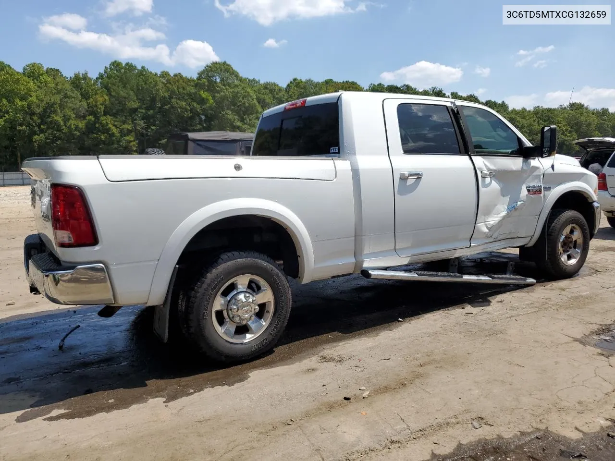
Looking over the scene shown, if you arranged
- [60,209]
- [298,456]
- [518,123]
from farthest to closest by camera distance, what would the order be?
[518,123], [60,209], [298,456]

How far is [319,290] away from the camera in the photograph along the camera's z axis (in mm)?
5852

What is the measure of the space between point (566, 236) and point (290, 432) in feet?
15.1

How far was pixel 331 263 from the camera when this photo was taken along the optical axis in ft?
13.2

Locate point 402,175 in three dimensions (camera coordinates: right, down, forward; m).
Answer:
(0.85, -0.49, 4.26)

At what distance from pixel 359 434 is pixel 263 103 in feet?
250

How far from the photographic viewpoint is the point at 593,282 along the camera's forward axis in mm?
5809

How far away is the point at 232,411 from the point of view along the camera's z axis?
2975 millimetres

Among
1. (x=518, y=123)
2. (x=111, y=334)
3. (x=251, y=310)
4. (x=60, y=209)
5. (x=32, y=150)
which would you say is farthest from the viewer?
(x=518, y=123)

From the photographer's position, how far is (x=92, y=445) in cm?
264

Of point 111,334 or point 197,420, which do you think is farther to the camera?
point 111,334

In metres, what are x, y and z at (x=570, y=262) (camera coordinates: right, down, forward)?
(3.26, 0.40, 5.91)

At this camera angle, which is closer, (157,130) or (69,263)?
(69,263)

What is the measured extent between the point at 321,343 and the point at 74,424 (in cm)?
196

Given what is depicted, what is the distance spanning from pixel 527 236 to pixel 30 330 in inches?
211

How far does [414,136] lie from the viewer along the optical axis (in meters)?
4.53

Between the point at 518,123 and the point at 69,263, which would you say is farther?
the point at 518,123

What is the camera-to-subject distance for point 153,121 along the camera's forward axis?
6019 centimetres

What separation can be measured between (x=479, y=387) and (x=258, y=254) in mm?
1832

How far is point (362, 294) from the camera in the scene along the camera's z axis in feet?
18.6

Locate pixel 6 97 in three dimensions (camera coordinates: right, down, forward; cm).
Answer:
(-3390, -1499, 5359)

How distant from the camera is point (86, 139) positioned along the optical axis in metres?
53.6

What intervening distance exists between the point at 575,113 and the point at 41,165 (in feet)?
285
